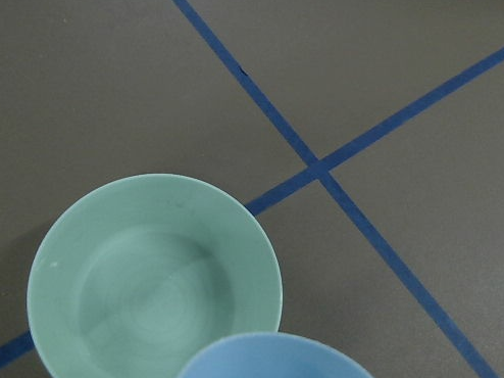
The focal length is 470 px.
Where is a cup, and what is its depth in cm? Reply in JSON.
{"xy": [157, 267], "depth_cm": 26.6}
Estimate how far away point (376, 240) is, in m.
0.302
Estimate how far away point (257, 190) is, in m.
0.303
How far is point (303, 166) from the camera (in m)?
0.315
